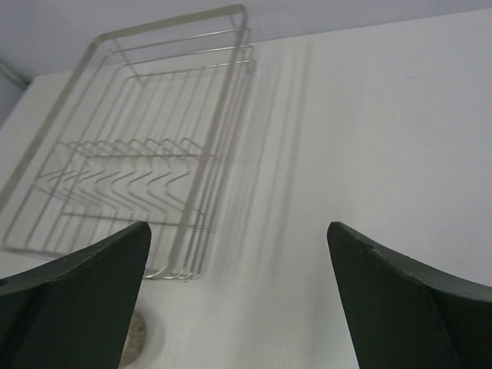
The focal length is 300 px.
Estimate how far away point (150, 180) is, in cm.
47.9
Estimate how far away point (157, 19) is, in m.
0.569
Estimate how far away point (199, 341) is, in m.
0.343
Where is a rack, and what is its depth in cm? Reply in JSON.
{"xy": [137, 134], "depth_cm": 55.0}
